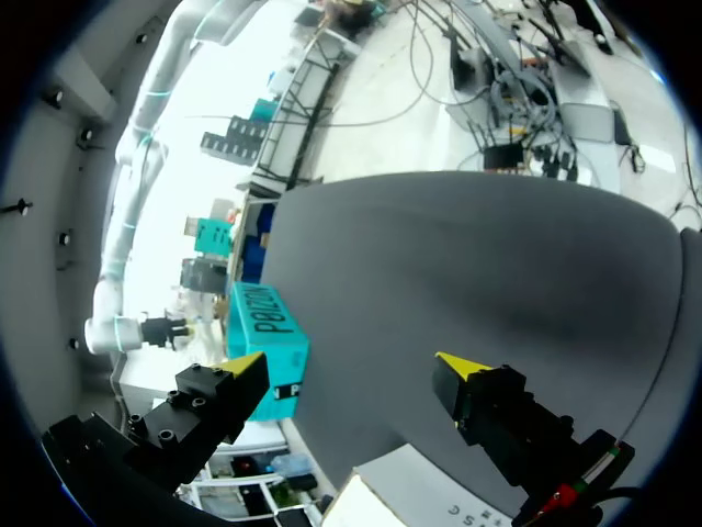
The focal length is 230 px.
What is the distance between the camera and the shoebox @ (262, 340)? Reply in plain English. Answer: The shoebox @ (262, 340) sits about 0.49 meters away.
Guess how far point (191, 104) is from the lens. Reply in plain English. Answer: The depth is 1.89 meters.
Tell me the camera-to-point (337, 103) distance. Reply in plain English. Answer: Maybe 2.55 meters.
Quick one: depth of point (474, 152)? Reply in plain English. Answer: Maybe 0.98 meters.
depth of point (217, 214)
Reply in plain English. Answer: Around 2.64 meters.
